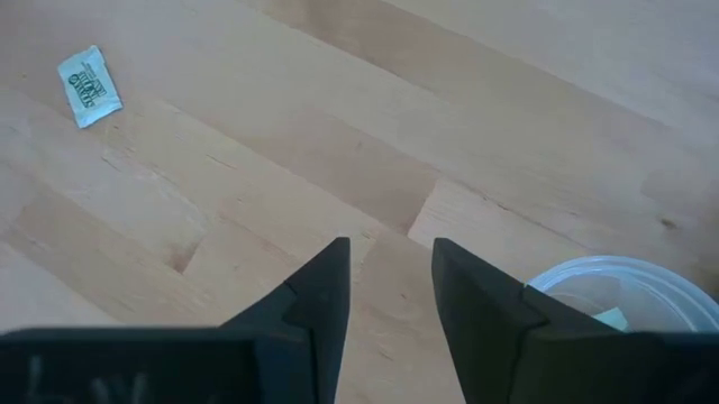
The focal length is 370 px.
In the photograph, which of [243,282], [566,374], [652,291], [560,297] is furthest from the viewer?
[243,282]

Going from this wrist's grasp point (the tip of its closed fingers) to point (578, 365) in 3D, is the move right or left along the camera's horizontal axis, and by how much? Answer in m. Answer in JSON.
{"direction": "right", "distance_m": 0.018}

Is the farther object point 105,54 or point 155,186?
point 105,54

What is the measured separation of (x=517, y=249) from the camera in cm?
22.4

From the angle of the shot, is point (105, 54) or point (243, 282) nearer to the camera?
point (243, 282)

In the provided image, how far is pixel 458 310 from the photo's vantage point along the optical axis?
0.291ft

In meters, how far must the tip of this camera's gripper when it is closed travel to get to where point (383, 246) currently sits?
0.122

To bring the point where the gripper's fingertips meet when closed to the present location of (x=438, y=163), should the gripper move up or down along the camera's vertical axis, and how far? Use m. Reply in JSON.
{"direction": "up", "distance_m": 0.044}

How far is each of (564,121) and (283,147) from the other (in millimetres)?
187

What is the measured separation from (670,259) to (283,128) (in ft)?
0.838

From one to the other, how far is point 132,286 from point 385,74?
8.77 inches

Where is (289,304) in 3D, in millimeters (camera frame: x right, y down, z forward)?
(-13, 19, 67)

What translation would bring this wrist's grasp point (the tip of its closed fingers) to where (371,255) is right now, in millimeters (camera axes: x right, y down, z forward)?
(-3, 15, 121)

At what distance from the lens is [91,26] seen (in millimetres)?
285

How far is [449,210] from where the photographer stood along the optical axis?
0.762 ft

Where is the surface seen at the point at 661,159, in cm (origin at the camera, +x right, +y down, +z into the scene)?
(19.0, -2.6, 22.7)

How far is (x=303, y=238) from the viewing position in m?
0.236

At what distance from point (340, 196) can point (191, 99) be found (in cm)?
13.3

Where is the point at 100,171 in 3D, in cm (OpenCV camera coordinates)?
(-18.5, -2.2, 25.8)

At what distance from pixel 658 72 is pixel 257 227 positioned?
0.929 feet

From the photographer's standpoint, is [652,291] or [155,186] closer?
[652,291]

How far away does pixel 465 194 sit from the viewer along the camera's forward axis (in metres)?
0.233

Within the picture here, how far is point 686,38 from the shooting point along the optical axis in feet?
0.789

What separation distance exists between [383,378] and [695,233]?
0.677 feet

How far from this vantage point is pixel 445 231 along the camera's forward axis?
0.230 m

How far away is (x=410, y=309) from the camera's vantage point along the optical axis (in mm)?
222

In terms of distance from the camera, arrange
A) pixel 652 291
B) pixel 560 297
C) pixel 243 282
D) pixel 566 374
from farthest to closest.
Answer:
1. pixel 243 282
2. pixel 560 297
3. pixel 652 291
4. pixel 566 374
